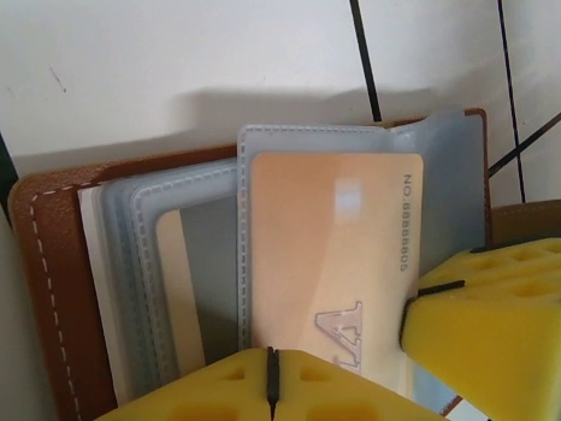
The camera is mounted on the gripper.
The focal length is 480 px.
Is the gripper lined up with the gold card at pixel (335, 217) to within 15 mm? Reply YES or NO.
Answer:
NO
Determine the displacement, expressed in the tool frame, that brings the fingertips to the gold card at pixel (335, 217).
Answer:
right by 14 mm / up by 23 mm / forward by 22 mm
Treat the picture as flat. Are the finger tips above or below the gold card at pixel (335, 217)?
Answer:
below
